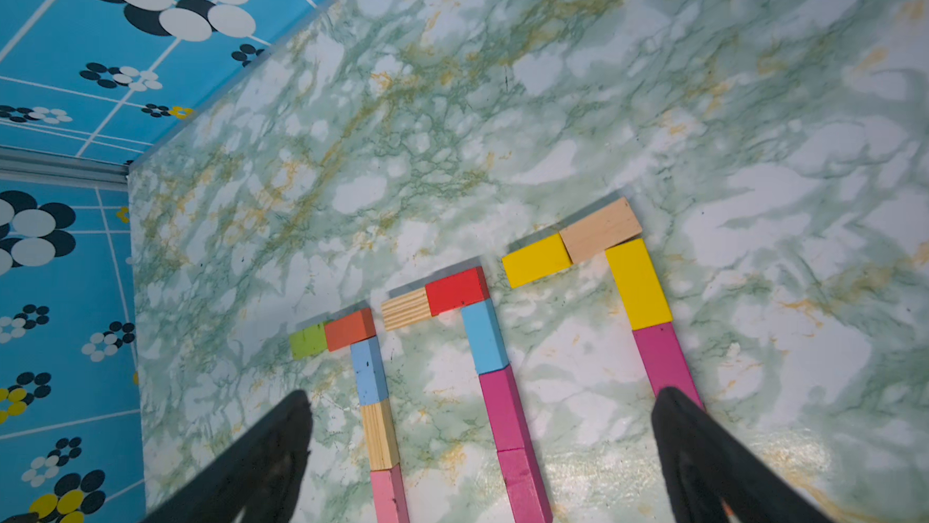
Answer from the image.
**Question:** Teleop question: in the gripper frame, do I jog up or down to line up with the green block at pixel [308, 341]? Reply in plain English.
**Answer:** For pointing at the green block at pixel [308, 341], the required vertical shift in the gripper's frame is down.

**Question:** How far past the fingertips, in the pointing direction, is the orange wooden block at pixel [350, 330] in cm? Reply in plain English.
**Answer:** Along where the gripper points, the separation between its tips and the orange wooden block at pixel [350, 330] is 22.4 cm.

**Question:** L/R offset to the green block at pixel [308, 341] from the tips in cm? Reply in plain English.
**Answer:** Seen from the wrist camera, the green block at pixel [308, 341] is offset from the fingertips by 19.3 cm left.

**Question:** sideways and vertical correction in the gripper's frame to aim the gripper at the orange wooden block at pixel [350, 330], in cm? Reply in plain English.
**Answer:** In the gripper's own frame, pointing the fingers straight at the orange wooden block at pixel [350, 330] calls for a shift of 13.5 cm left and 19.3 cm down.

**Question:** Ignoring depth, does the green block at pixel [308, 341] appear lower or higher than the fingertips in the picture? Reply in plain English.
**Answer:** The green block at pixel [308, 341] is higher in the picture.

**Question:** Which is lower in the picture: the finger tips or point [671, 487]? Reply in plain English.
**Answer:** In the picture, point [671, 487] appears lower than the finger tips.

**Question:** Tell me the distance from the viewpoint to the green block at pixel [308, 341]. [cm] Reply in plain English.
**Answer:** The camera is separated from the green block at pixel [308, 341] by 40.7 cm.

